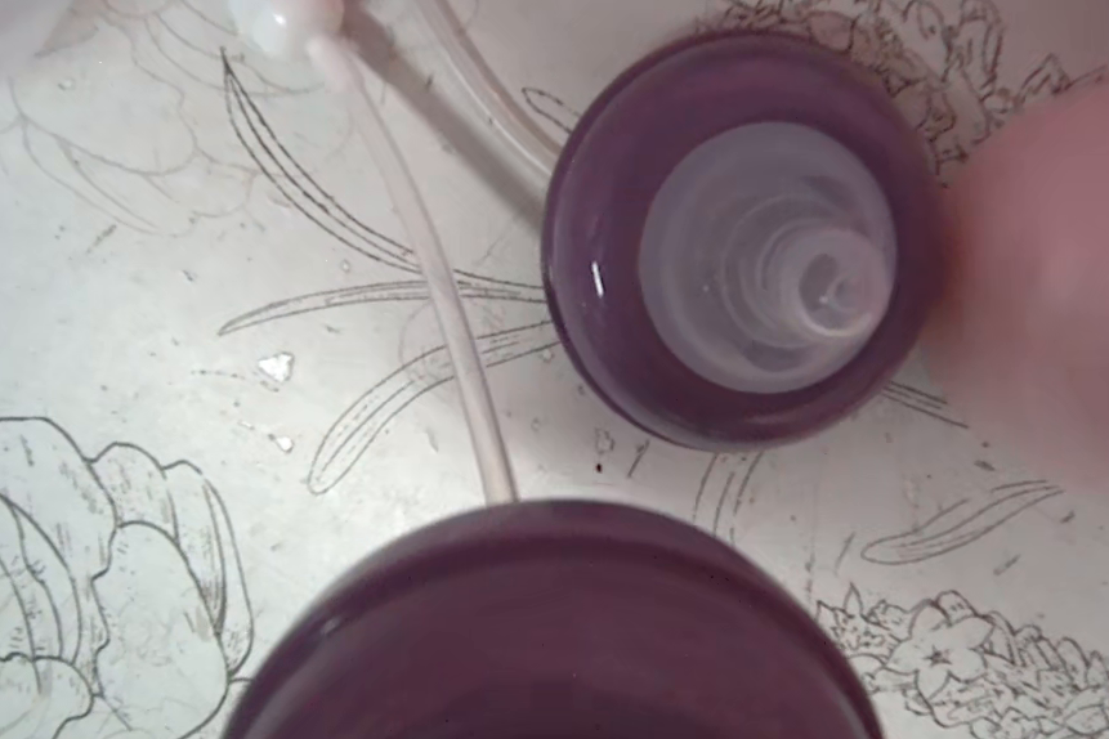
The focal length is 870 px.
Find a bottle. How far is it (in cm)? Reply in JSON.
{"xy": [679, 268], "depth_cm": 13.1}
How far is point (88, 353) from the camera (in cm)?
17.0
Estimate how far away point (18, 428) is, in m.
0.17
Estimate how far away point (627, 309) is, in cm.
13.9
